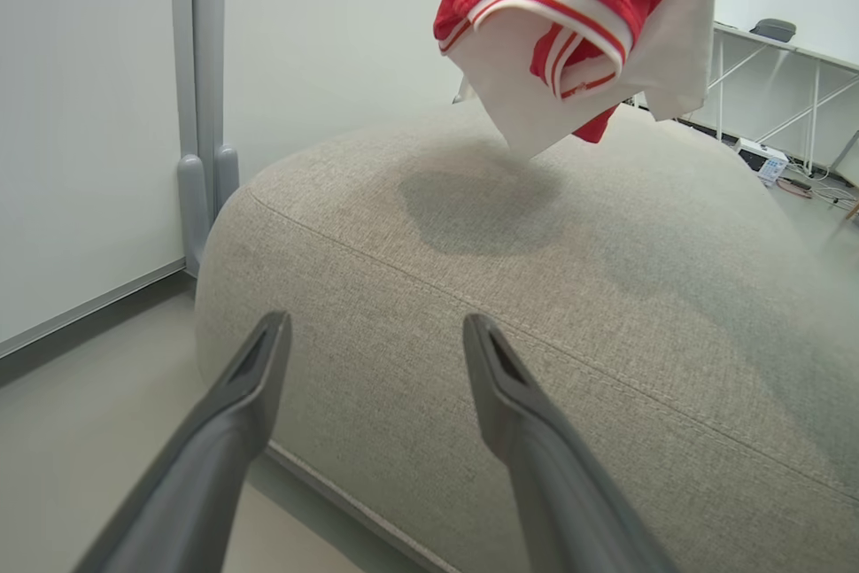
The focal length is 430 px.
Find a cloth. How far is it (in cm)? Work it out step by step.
Pixel: (559, 57)
Opposite edges: (467, 77), (708, 77)
Size in pixels = 708 − 467 = 241 px
True size ≈ 13.9 cm
Distance from the camera = focal length × true size ÷ size in pixels = 430 × 13.9 ÷ 241 = 24.8 cm
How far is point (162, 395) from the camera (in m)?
0.55
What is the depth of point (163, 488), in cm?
6.4
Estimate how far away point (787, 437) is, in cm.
23.0
